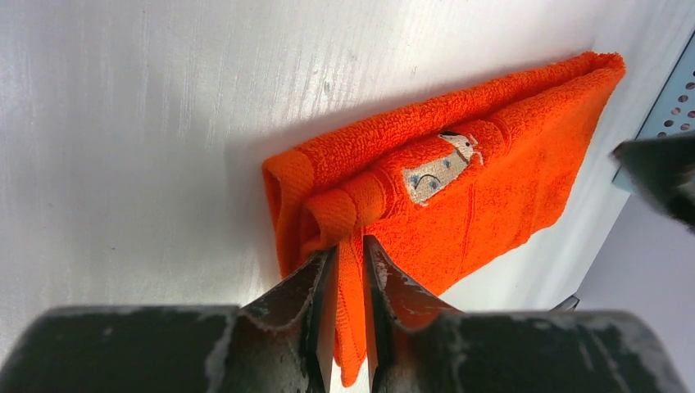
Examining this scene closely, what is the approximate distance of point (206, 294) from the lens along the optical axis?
0.126 meters

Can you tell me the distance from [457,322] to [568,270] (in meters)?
0.579

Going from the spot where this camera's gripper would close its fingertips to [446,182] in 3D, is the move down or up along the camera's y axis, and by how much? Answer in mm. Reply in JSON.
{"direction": "up", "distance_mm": 25}

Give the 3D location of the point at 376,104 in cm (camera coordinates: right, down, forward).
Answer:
(0.9, -3.7, 14.0)

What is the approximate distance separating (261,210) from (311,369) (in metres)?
0.069

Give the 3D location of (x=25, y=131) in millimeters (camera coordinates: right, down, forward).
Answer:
(-72, -15, 77)

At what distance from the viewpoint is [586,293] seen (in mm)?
698

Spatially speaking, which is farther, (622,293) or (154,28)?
(622,293)

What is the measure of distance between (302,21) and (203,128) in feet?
0.142

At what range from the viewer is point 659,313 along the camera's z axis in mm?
616

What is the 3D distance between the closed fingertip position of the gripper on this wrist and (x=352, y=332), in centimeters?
4.6

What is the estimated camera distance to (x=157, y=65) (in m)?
0.087

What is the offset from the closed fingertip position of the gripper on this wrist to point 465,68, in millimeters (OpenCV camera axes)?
(55, -79, 16)

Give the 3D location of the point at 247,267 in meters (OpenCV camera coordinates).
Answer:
(-0.040, 0.026, 0.133)

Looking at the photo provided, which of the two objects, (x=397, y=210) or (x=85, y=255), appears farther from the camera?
(x=397, y=210)

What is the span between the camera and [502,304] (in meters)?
0.372

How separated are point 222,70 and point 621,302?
810mm

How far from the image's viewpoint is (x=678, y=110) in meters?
0.409

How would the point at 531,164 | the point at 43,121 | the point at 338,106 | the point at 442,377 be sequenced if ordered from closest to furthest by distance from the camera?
the point at 442,377, the point at 43,121, the point at 338,106, the point at 531,164

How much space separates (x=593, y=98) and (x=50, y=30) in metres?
0.278

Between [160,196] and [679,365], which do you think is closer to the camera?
[160,196]

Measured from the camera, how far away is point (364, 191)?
12.9 cm

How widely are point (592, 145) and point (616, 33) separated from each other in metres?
0.113

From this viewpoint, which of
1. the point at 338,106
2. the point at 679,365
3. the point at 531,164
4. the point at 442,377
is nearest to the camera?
the point at 442,377

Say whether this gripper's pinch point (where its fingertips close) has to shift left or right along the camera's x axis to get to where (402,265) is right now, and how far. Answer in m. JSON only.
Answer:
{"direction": "right", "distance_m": 0.027}

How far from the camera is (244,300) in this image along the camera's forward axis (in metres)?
0.139

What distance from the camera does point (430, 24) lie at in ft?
0.460
